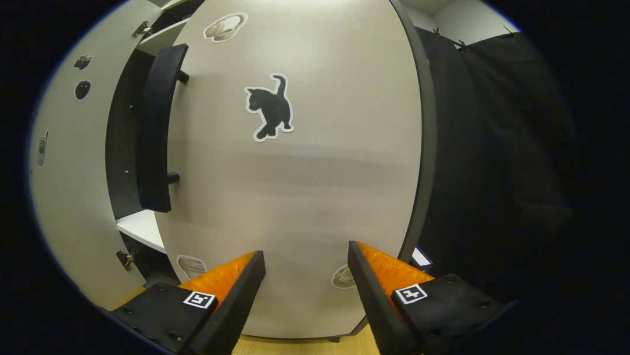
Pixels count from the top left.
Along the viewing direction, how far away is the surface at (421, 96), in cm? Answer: About 14.5 cm
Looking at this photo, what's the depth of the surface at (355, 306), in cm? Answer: About 19.0 cm
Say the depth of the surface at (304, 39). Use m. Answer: About 0.126 m
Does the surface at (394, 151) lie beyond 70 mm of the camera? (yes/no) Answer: Yes
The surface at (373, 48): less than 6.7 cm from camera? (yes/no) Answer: No
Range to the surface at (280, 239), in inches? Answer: About 6.2 in
